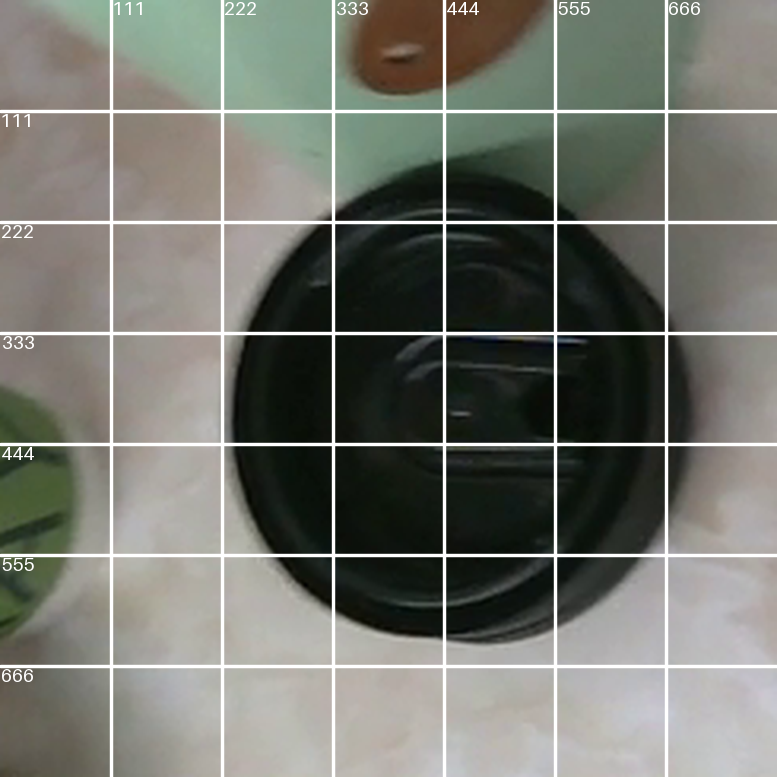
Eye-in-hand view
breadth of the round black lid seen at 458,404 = 3.7 inches
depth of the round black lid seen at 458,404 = 10.2 inches
